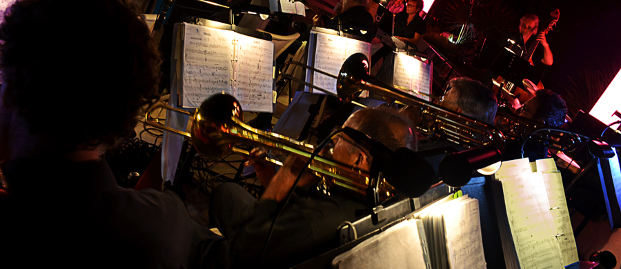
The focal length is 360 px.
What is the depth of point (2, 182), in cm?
68.1
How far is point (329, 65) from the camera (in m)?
2.473
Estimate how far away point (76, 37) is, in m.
0.735
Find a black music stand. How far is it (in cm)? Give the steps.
Position in the image: (506, 63)
Edge pixels: (479, 51), (540, 79)
Size in pixels = sqrt((540 - 479)^2 + (79 - 51)^2) = 67 px
Real size: about 47.1 cm
Depth = focal length * real size / size in pixels = 360 * 47.1 / 67 = 253.1 cm
